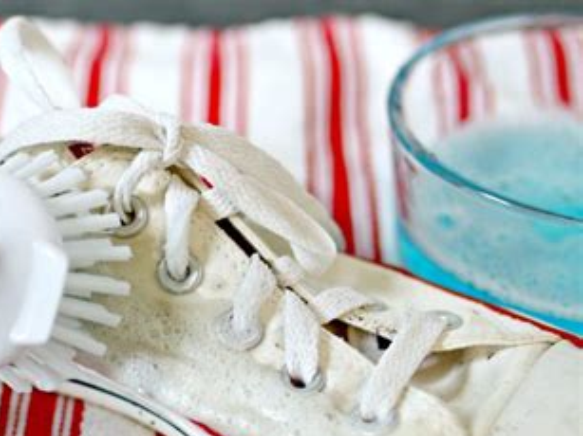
[INFO] the brush bristles at (78, 283) depth estimate: 52.8 cm.
[INFO] d(the white brush head at (8, 272), the brush bristles at (78, 283)): 3.1 cm.
